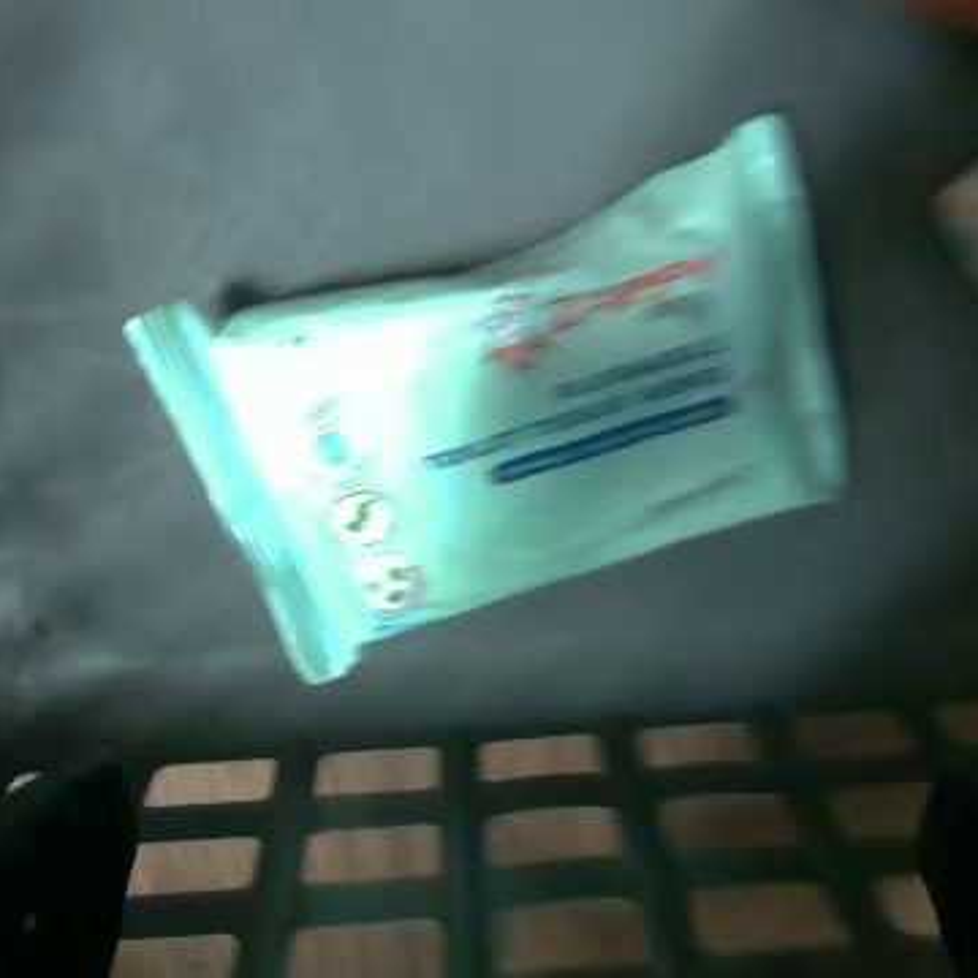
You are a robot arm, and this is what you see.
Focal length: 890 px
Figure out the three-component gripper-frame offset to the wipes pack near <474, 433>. 0.8 cm left, 0.6 cm up and 8.9 cm forward.
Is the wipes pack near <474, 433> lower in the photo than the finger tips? No.
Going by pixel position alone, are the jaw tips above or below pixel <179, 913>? Above.
